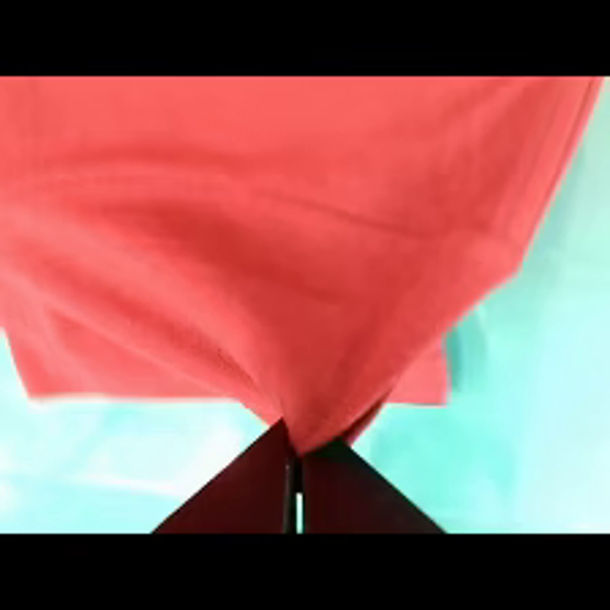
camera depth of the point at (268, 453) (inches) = 5
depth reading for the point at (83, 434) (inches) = 14
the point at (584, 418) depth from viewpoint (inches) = 11
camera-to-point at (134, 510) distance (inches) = 15
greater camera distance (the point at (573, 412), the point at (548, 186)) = point at (573, 412)
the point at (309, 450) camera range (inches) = 6
